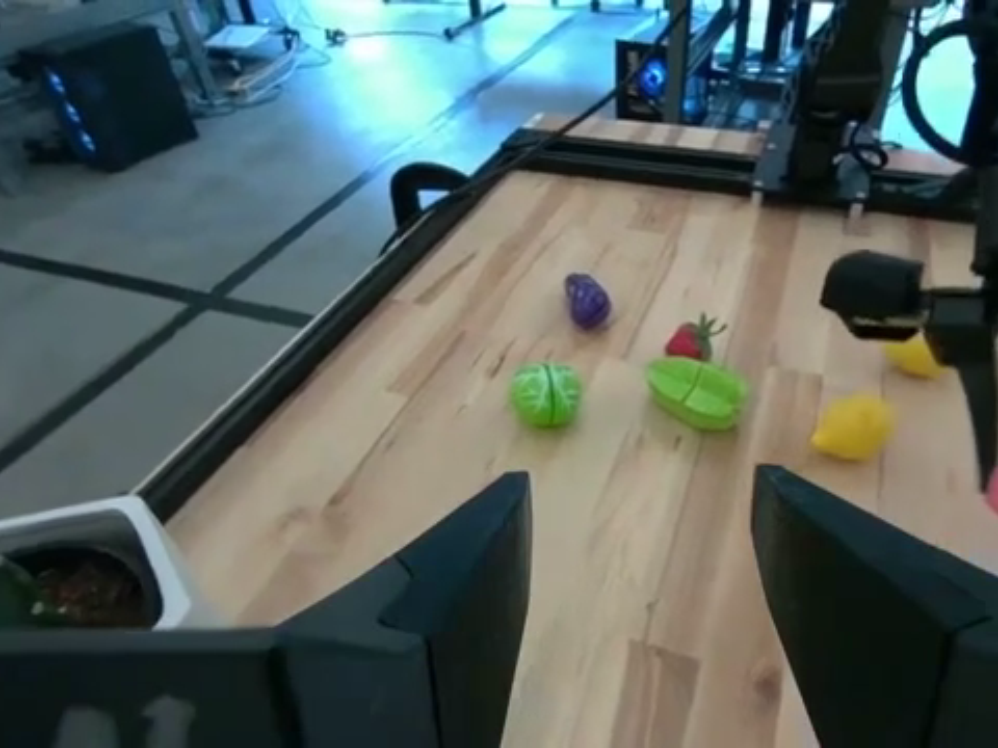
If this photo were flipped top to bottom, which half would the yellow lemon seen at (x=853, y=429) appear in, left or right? right
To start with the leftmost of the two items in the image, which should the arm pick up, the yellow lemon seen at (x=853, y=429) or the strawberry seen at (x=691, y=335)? the strawberry
